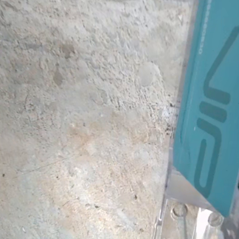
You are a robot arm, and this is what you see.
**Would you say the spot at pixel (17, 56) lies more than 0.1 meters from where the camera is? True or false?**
True.

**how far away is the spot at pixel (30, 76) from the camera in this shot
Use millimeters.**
161 millimeters.

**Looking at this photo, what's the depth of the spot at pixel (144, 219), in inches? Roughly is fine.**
6 inches.

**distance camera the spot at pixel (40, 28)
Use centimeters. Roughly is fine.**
16 centimeters.

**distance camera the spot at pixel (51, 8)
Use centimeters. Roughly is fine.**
15 centimeters.

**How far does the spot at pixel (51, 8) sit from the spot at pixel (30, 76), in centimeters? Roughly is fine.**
3 centimeters.

